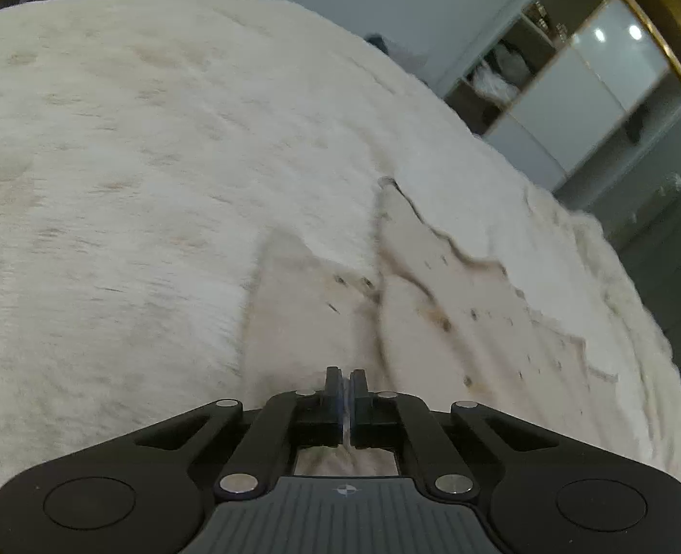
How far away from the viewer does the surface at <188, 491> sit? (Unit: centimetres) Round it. 5
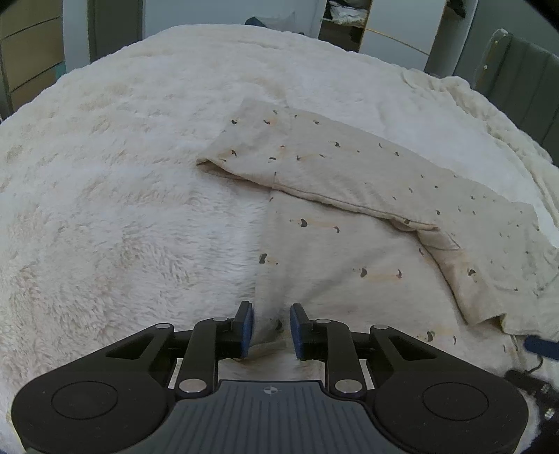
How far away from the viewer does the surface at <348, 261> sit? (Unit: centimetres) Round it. 18
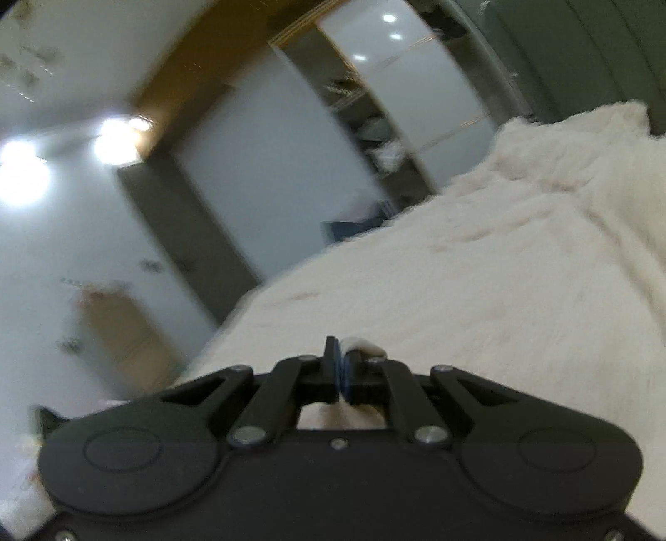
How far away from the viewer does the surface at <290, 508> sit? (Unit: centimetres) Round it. 4
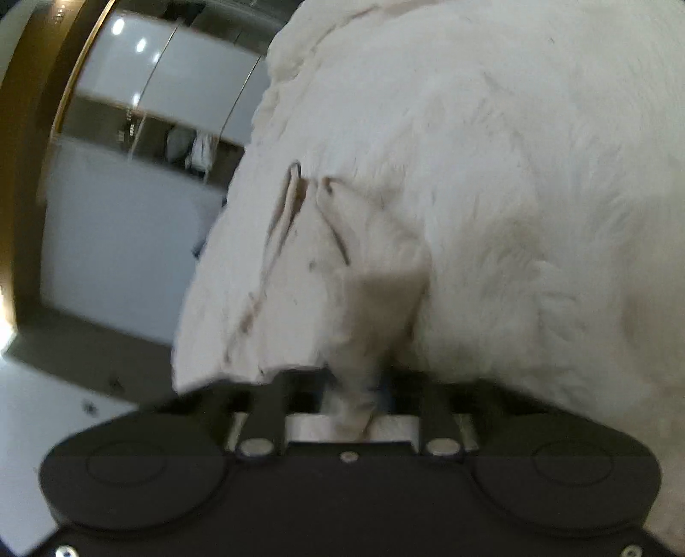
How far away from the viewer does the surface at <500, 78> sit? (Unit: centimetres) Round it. 13
